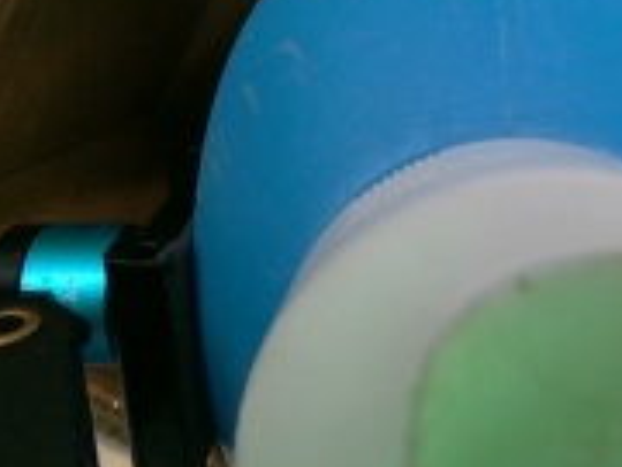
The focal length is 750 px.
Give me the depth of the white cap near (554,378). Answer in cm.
The white cap near (554,378) sits about 5.2 centimeters away.
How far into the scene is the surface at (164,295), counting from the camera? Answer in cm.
The camera is 8.4 centimeters from the surface at (164,295).
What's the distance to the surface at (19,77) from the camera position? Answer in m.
The camera is 0.143 meters from the surface at (19,77).
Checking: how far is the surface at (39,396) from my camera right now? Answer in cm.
Maybe 6.9 centimeters.
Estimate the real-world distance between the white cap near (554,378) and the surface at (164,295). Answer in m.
About 0.046 meters.
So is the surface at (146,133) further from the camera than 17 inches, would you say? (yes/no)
no
